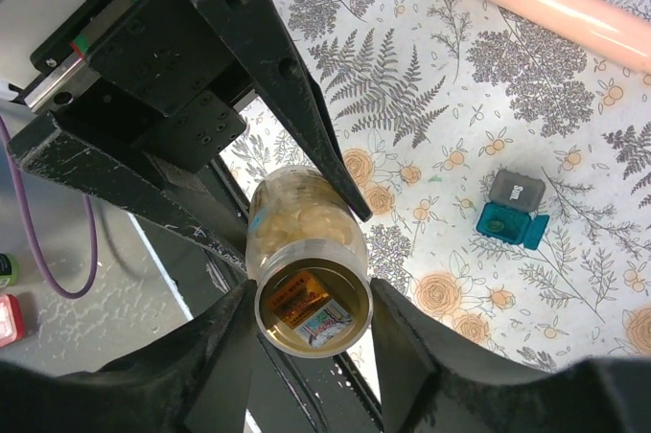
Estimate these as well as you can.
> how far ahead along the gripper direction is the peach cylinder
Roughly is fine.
23 cm
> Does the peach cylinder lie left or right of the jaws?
right
